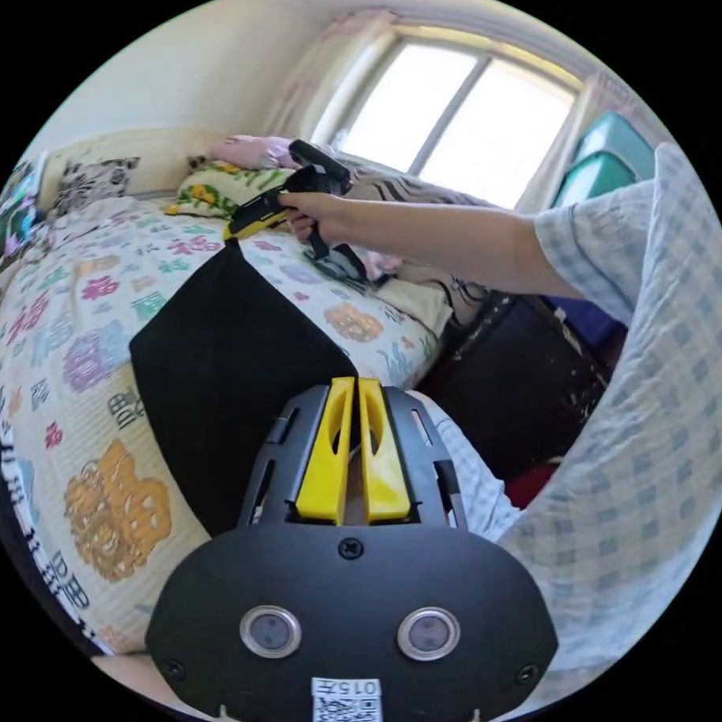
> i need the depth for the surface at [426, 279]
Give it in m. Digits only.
1.325
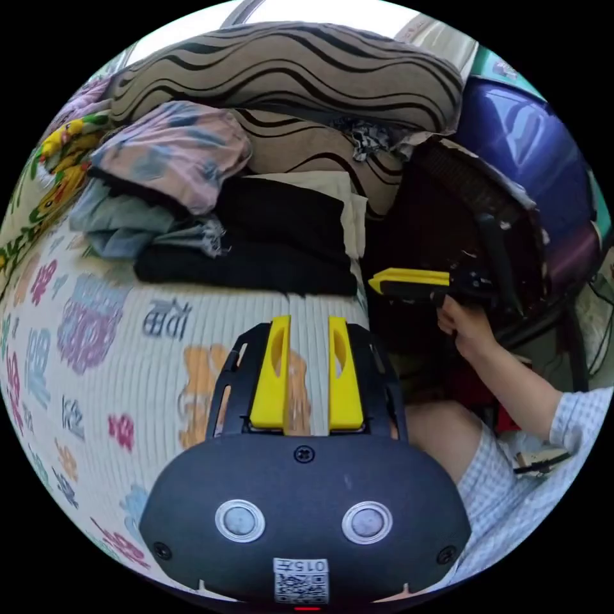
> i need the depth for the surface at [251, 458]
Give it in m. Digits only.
0.043
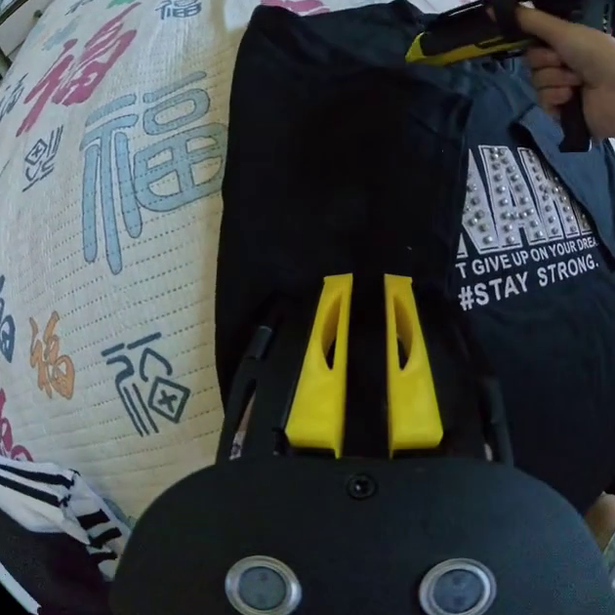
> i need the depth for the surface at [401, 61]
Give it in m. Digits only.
0.252
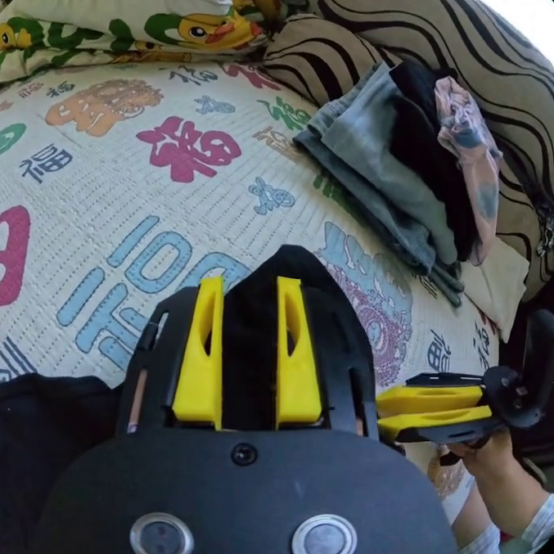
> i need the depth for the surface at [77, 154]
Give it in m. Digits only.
0.206
